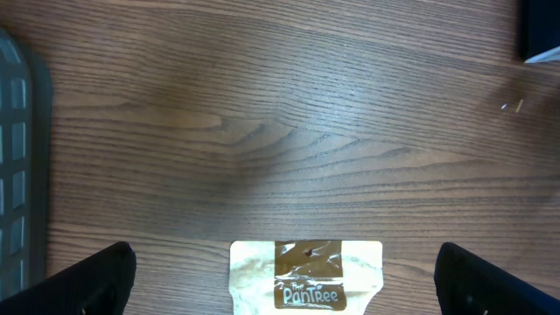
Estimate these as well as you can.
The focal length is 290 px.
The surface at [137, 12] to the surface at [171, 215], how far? Approximately 18.4 centimetres
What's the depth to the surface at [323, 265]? Approximately 28.7 centimetres
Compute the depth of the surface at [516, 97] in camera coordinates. Approximately 28.1 centimetres
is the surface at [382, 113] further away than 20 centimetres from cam Yep
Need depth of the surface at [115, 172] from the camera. Approximately 26.3 centimetres
